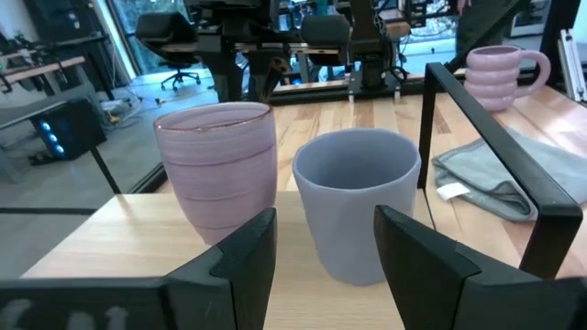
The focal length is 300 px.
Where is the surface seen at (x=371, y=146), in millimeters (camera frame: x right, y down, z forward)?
(62, -18, 245)

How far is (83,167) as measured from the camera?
276.3 cm

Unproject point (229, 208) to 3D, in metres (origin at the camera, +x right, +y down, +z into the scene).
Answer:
(-0.048, 0.029, 0.215)

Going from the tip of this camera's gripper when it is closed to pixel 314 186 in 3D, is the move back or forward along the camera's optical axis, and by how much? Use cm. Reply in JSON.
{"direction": "forward", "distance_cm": 7.8}

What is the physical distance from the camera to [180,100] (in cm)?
418.2

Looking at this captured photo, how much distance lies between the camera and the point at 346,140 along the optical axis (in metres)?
0.248

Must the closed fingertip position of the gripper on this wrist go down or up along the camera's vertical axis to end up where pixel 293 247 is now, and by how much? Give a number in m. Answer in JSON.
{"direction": "down", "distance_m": 0.057}

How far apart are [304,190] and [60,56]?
165.46 inches

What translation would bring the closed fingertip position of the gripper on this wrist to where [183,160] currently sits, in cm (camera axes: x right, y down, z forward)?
(-8.3, -2.4, 8.2)

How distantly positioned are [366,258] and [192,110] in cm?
17.9

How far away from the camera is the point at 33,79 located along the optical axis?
3148 millimetres

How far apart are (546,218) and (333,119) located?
58.4 cm

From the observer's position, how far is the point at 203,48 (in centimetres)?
26.4

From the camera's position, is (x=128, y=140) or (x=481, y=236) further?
(x=128, y=140)

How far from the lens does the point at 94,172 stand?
263.0 centimetres

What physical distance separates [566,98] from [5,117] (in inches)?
148.86

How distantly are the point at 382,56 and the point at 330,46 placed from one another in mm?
500

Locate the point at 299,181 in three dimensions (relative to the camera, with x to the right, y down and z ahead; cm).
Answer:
(0.2, 1.0, 20.1)

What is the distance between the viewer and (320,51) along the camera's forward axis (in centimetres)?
26.8

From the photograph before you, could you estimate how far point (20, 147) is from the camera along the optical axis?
9.642 ft

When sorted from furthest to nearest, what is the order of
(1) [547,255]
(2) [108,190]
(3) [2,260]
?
(2) [108,190] → (3) [2,260] → (1) [547,255]

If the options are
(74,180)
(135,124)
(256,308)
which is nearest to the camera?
(256,308)

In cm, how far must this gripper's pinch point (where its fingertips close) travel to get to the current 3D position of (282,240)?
19.5

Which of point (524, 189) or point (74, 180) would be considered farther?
point (74, 180)

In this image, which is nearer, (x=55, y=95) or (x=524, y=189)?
(x=524, y=189)

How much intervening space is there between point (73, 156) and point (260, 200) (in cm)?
351.2

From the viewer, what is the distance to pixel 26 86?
120.84 inches
